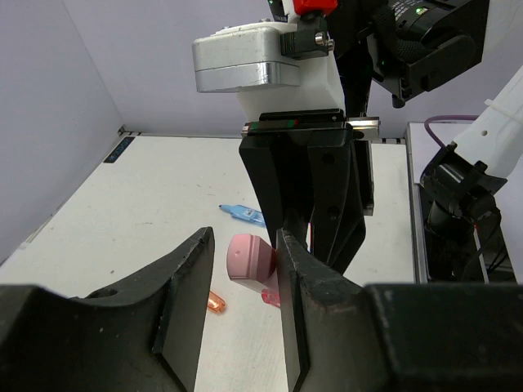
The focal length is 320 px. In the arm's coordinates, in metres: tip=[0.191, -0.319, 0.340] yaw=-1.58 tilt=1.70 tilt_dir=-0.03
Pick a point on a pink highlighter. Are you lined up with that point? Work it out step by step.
Pink highlighter: pixel (251, 257)
Going straight down, the gripper lands: below the image
Gap right in the image ≈ 0.004 m
Gap up in the image ≈ -0.015 m (measured parallel to the ground, though from here the point appears above the landing spot)
Image right, in the arm's axes = (cos(yaw), sin(yaw)) = (cos(-1.58), sin(-1.58)) = (-0.009, -1.000)
Image up, in the arm's axes = (-sin(yaw), cos(yaw)) = (1.000, -0.009)
Move = gap right · image right + gap up · image up = 0.004 · (-0.009, -1.000) + (-0.015) · (1.000, -0.009) = (-0.015, -0.004) m
New position = tip + move = (0.191, -0.319) + (-0.015, -0.004) = (0.176, -0.323) m
Distance to move = √((-0.015)² + (-0.004)²) = 0.016 m
Lined up (within 0.02 m)? 0.016 < 0.02, so yes
